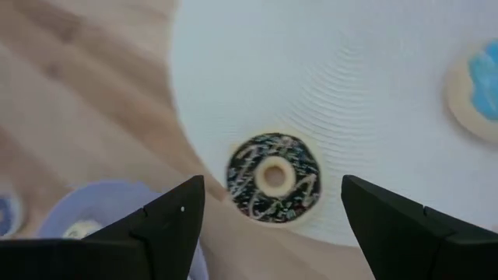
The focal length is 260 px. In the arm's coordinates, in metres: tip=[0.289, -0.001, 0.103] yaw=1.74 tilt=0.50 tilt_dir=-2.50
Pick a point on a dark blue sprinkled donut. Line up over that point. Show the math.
Dark blue sprinkled donut: at (274, 210)
Going straight down, the gripper lands at: (292, 176)
Error right in the picture ≈ -0.013 m
Error up in the picture ≈ -0.025 m
Picture right, in the arm's axes = (cos(yaw), sin(yaw)) = (cos(1.74), sin(1.74)) = (-0.168, 0.986)
Picture up, in the arm's axes = (-sin(yaw), cos(yaw)) = (-0.986, -0.168)
Move = error right · picture right + error up · picture up = -0.013 · (-0.168, 0.986) + (-0.025) · (-0.986, -0.168) = (0.027, -0.009) m
Goal = tip + move = (0.289, -0.001) + (0.027, -0.009) = (0.316, -0.010) m
Length of the move = √(0.027² + (-0.009)²) = 0.028 m
Lined up already (within 0.02 m)? 0.028 ≥ 0.02, so no
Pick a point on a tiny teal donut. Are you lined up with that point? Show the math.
Tiny teal donut: at (483, 62)
Going straight down, the gripper lands at: (292, 176)
Error right in the picture ≈ 0.131 m
Error up in the picture ≈ 0.079 m
Picture right, in the arm's axes = (cos(yaw), sin(yaw)) = (cos(1.74), sin(1.74)) = (-0.168, 0.986)
Picture up, in the arm's axes = (-sin(yaw), cos(yaw)) = (-0.986, -0.168)
Move = error right · picture right + error up · picture up = 0.131 · (-0.168, 0.986) + 0.079 · (-0.986, -0.168) = (-0.100, 0.116) m
Goal = tip + move = (0.289, -0.001) + (-0.100, 0.116) = (0.189, 0.115) m
Length of the move = √((-0.100)² + 0.116²) = 0.153 m
Lined up (within 0.02 m)? 0.153 ≥ 0.02, so no
